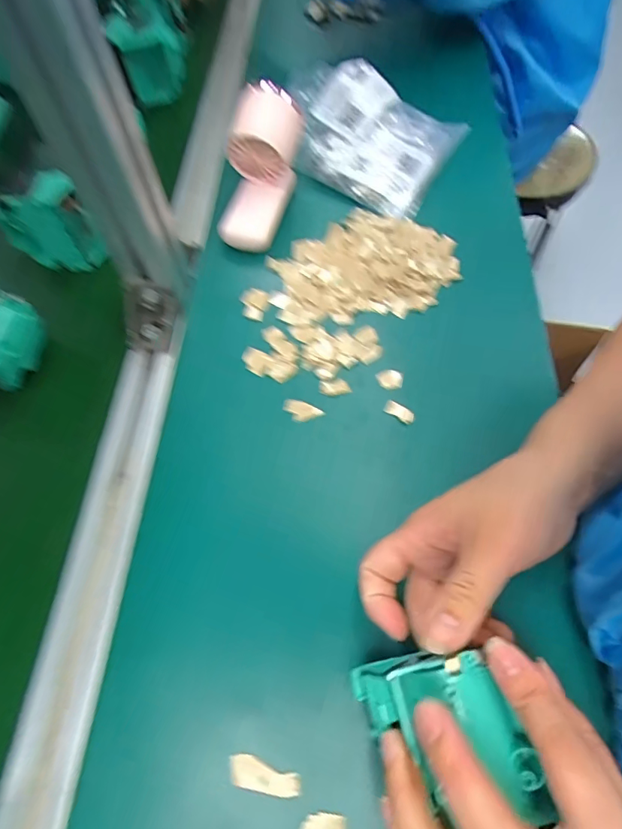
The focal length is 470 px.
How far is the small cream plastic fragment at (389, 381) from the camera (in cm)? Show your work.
Edges: (376, 377), (403, 377)
Actual size ≈ 2.1 cm
Size in the image = 403 - 376 = 27 px
Depth = focal length · actual size / size in the image = 470 · 2.1 / 27 = 36.6 cm
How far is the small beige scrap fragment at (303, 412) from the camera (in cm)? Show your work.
Edges: (286, 400), (322, 416)
Actual size ≈ 3.0 cm
Size in the image = √((322 - 286)² + (416 - 400)²) = 39 px
Depth = focal length · actual size / size in the image = 470 · 3.0 / 39 = 36.2 cm
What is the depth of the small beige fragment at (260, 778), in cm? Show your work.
Edges: (229, 767), (301, 786)
Actual size ≈ 4.0 cm
Size in the image = √((301 - 229)² + (786 - 767)²) = 74 px
Depth = focal length · actual size / size in the image = 470 · 4.0 / 74 = 25.4 cm
